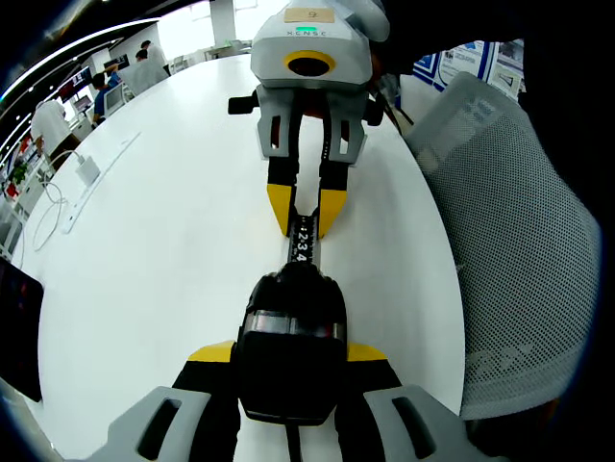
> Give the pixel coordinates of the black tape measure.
(291, 337)
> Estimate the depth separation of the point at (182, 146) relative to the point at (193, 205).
70 mm
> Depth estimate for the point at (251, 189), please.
221 mm
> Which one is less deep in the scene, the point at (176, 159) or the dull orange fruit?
dull orange fruit not found
